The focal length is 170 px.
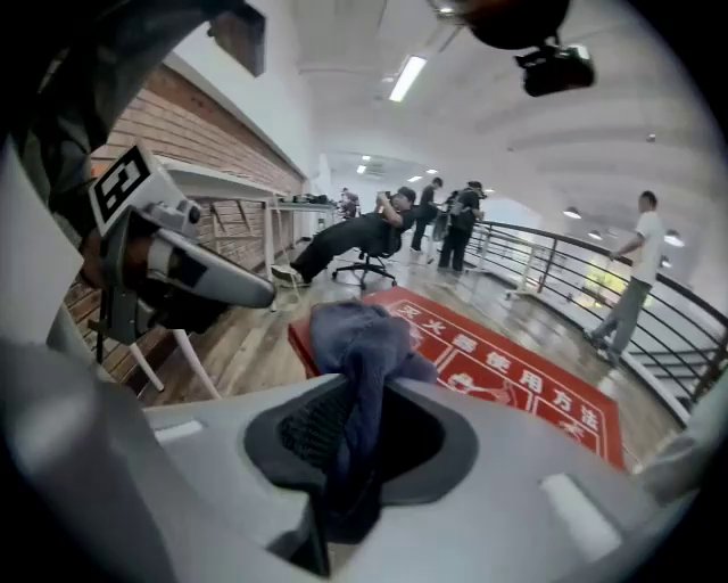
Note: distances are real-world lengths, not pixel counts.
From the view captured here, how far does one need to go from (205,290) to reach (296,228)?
347.7 centimetres

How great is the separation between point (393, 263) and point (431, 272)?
0.610 metres

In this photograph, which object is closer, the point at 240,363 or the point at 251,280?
the point at 251,280

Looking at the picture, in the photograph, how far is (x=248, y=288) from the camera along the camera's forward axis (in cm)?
12.3

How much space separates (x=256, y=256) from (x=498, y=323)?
8.269ft

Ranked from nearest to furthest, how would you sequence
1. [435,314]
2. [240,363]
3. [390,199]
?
1. [435,314]
2. [240,363]
3. [390,199]

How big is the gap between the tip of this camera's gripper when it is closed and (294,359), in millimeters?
807

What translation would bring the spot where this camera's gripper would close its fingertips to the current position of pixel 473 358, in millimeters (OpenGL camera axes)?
(115, -14, -43)

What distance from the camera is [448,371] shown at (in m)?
0.137

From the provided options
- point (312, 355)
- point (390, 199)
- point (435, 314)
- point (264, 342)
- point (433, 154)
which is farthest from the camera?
point (433, 154)

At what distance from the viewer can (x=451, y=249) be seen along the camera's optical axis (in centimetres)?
259.5

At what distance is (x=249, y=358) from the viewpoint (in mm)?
733

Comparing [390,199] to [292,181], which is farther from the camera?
[292,181]

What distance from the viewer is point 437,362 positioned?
5.79 inches

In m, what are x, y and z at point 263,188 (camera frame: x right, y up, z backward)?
(-0.393, 0.394, -0.547)

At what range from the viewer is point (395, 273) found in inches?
86.67

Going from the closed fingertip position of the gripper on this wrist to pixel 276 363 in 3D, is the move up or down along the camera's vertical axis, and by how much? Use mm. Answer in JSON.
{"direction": "down", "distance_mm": 297}

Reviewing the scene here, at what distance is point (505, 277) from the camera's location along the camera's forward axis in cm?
248.0

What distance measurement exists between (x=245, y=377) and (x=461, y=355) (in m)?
0.857

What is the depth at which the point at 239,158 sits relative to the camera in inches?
43.45

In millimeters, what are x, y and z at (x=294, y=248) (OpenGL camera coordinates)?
(-1315, 776, -2986)

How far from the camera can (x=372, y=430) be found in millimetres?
85

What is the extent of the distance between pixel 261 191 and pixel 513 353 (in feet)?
2.848

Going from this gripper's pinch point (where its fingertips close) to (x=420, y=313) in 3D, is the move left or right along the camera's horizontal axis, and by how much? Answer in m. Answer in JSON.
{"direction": "right", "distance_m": 0.080}

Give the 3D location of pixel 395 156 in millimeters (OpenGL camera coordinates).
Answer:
(692, 3114, -3363)

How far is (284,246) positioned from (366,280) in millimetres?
1644

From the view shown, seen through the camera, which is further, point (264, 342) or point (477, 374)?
point (264, 342)
